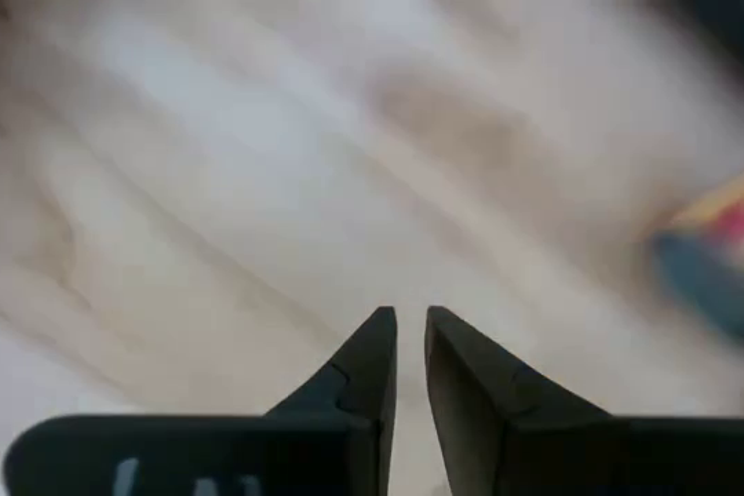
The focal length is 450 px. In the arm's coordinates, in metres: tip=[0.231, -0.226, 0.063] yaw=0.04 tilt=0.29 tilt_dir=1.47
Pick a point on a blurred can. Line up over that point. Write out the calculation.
Blurred can: pixel (732, 262)
Where the gripper would land: (389, 282)
Offset right in the image ≈ 0.145 m
Offset up in the image ≈ 0.008 m
Image right, in the arm's axes = (cos(yaw), sin(yaw)) = (cos(0.04), sin(0.04)) = (0.999, 0.040)
Image up, in the arm's axes = (-sin(yaw), cos(yaw)) = (-0.040, 0.999)
Move = offset right × image right + offset up × image up = 0.145 × (0.999, 0.040) + 0.008 × (-0.040, 0.999) = (0.145, 0.014) m
New position = tip + move = (0.231, -0.226) + (0.145, 0.014) = (0.376, -0.212) m
Distance to move = √(0.145² + 0.014²) = 0.146 m
Lined up before moving (within 0.02 m)? 0.146 ≥ 0.02, so no
